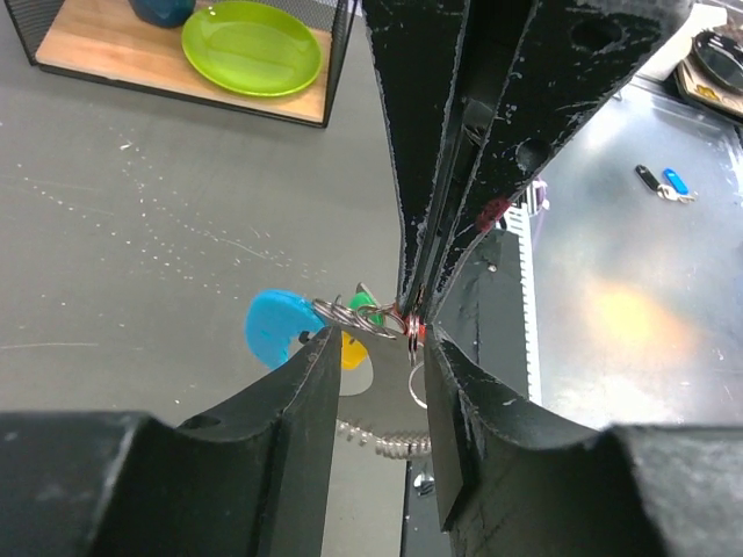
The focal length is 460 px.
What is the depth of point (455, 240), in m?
0.127
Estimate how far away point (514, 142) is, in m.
0.098
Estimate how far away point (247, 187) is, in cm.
45.6
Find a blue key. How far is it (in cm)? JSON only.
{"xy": [669, 173], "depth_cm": 65.2}
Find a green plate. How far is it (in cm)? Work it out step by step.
Position in the image: (249, 46)
Edges: (184, 48), (319, 48)
Size in pixels = 319 - 184 = 135 px
Physical size ~ 14.9 cm
Depth = focal length * physical size / size in pixels = 460 * 14.9 / 135 = 50.8 cm
